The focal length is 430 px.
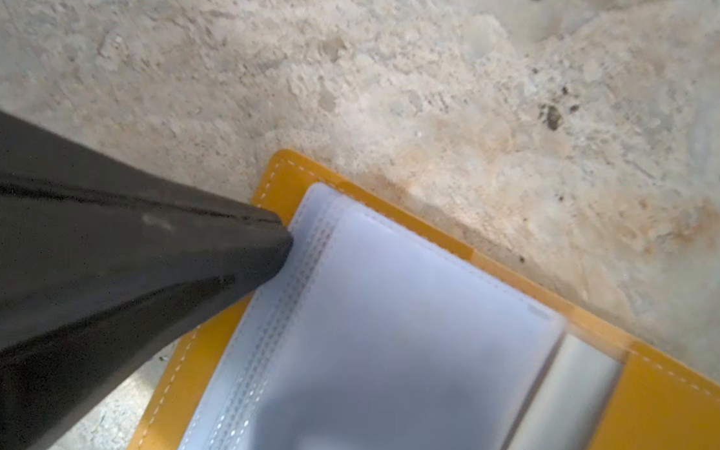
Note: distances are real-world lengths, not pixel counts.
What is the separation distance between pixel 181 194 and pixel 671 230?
0.388 feet

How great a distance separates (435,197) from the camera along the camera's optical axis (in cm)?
11.6

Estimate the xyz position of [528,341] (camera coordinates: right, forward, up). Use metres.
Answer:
(0.042, 0.106, -0.027)

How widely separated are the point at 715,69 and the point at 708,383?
75mm

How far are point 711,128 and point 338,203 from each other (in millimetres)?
98

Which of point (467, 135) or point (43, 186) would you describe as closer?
point (43, 186)

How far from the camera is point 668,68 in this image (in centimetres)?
11.2

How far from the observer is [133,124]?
0.123m

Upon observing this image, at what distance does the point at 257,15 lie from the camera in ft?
0.398

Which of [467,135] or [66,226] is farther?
[467,135]

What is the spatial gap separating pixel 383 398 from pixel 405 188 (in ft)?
0.165

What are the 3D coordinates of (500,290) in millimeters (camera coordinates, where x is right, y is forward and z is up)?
(35, 107, -16)

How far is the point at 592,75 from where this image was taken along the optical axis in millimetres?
114

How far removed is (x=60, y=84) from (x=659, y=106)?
0.536 feet

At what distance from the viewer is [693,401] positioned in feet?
0.345

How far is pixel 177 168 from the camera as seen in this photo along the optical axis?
12.2 centimetres

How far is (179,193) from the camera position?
0.278ft

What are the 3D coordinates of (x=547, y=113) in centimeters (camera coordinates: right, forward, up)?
(5.0, 11.4, 2.7)

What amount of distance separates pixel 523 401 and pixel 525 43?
0.086m

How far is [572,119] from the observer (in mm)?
114

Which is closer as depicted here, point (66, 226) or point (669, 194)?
point (66, 226)
